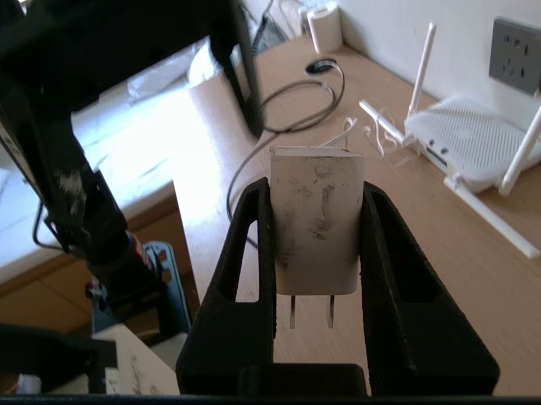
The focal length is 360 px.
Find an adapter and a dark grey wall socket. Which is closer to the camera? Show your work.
Adapter: at (315, 225), depth ≈ 10.9 cm
Dark grey wall socket: at (519, 55), depth ≈ 48.8 cm
Comparison: 10.9 < 48.8
Answer: adapter
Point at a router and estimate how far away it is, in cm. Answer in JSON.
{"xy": [467, 140], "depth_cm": 57.3}
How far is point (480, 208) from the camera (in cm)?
48.6
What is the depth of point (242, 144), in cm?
84.2
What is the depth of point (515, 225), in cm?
48.0
